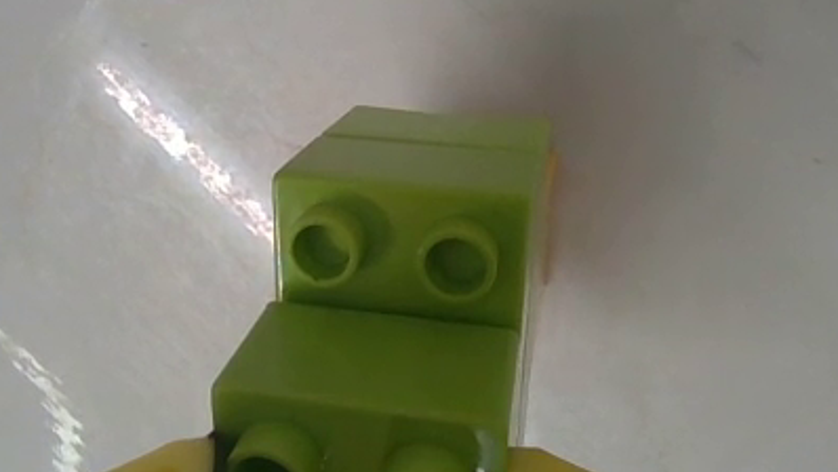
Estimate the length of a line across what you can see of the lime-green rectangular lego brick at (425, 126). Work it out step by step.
Actual size ≈ 3.4 cm
Edges: (341, 119), (550, 137)
Size in the image = √((550 - 341)² + (137 - 119)²) = 210 px
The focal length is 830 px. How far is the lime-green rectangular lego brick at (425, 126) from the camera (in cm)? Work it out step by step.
Depth = focal length × actual size / size in the image = 830 × 3.4 / 210 = 13.4 cm
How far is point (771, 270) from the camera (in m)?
0.165
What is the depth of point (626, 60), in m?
0.159
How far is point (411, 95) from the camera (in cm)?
17.3
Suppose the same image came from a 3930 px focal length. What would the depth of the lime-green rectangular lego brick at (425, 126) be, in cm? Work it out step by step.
Depth = focal length × actual size / size in the image = 3930 × 3.4 / 210 = 63.6 cm
